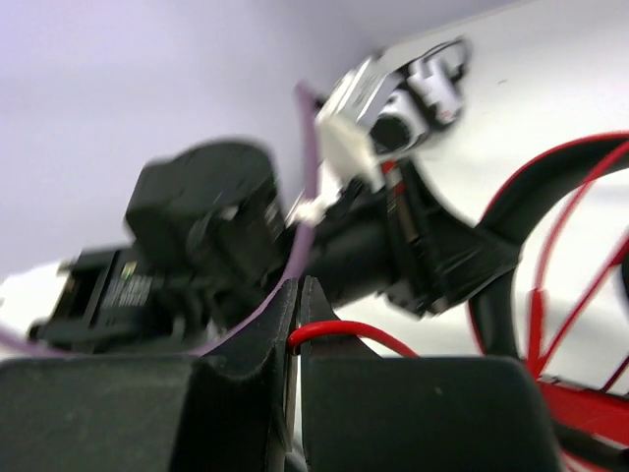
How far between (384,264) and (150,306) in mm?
134

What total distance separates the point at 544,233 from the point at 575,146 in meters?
0.193

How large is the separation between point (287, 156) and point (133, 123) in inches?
11.29

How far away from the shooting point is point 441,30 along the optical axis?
708 mm

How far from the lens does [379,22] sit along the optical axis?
788 millimetres

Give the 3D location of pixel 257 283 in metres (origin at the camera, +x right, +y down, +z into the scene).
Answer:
(-0.030, 0.023, 0.198)

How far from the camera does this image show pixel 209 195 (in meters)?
0.163

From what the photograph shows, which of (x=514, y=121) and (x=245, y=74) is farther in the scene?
(x=245, y=74)

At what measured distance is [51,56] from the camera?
528 mm

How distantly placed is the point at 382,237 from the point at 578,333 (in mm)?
219

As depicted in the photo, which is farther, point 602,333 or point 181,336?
point 602,333

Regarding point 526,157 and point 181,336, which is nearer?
point 181,336

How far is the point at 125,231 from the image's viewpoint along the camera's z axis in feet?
2.017

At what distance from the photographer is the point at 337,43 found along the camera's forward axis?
0.808 metres

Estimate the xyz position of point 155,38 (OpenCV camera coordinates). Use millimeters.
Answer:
(-251, -313, 601)

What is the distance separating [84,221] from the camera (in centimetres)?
57.9

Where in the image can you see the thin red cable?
[359,332]

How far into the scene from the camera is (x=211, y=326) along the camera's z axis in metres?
0.215
